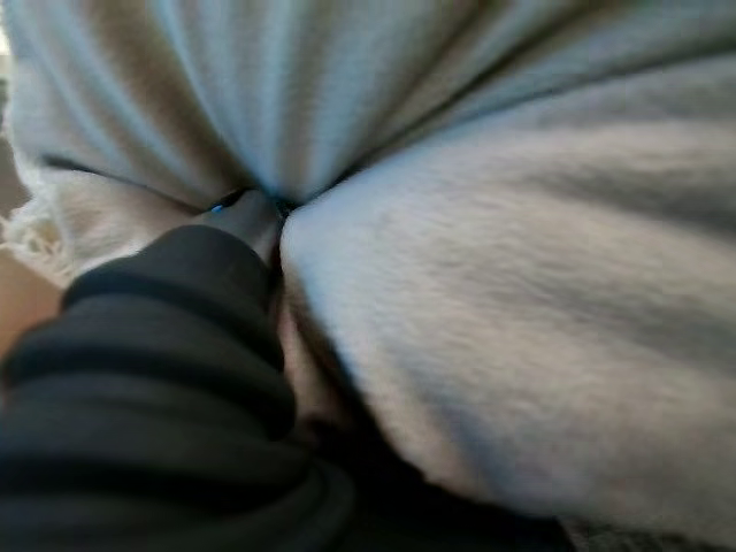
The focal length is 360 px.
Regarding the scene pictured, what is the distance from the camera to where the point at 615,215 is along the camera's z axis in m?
0.043

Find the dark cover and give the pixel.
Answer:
(151, 381)
